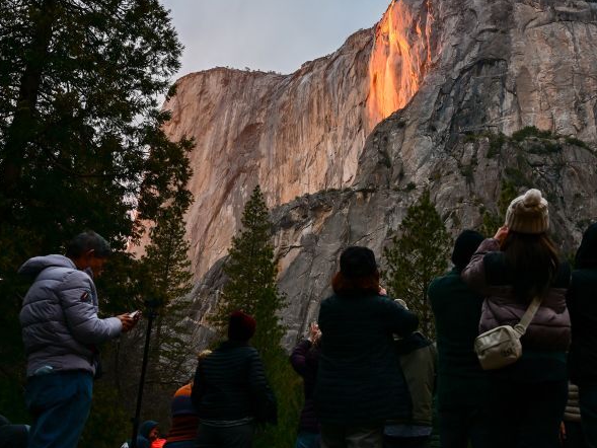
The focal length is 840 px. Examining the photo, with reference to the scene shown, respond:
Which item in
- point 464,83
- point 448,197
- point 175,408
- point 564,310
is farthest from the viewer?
point 464,83

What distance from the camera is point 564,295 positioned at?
15.4 feet

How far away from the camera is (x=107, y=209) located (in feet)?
52.1

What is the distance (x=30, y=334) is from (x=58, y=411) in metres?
0.52

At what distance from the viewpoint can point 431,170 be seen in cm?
6923

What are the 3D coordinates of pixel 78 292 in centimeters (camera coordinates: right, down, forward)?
(-140, 44, 554)

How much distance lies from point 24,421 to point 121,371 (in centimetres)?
1975

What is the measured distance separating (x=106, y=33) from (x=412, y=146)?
59.0 m

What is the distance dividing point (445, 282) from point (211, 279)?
6791 centimetres

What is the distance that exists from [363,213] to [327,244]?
12.6ft

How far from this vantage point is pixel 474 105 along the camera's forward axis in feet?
252

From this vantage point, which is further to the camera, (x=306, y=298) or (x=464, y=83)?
(x=464, y=83)

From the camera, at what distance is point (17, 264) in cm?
1401

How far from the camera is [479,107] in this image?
7681 cm

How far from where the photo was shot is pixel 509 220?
4701 millimetres

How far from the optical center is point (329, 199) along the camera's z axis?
236 feet

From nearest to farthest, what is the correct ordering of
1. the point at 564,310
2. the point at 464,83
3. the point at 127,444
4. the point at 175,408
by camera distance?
the point at 564,310, the point at 175,408, the point at 127,444, the point at 464,83

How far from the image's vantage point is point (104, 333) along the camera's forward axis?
5445 millimetres

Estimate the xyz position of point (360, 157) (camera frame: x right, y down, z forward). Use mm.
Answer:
(5781, -6206, 78233)

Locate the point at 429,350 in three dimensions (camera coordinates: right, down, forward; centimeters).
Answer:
(105, 101, 671)

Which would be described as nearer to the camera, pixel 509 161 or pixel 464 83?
pixel 509 161

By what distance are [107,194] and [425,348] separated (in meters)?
10.9

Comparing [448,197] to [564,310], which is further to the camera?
[448,197]
